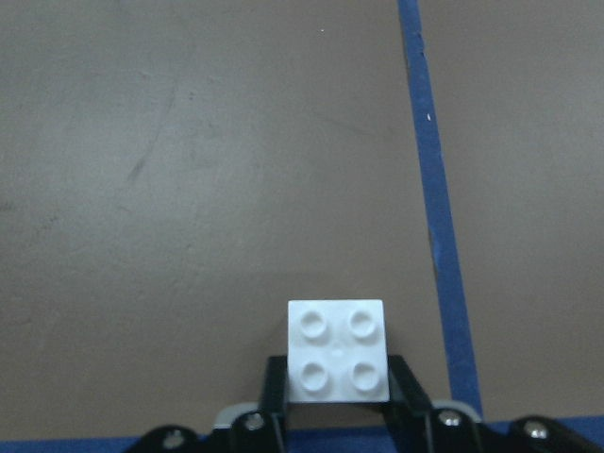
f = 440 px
Question: Which one's further back, the held block located at (339, 352) or the spot at (560, 85)?
Answer: The spot at (560, 85)

Question: The spot at (387, 67) is how far from the camera?
Answer: 20 cm

Question: Is it more than 46 cm from the camera to the spot at (47, 73)? Write 1 for yes and 0 for no.
Answer: 0

Question: depth of the spot at (17, 356)
Answer: 16 cm

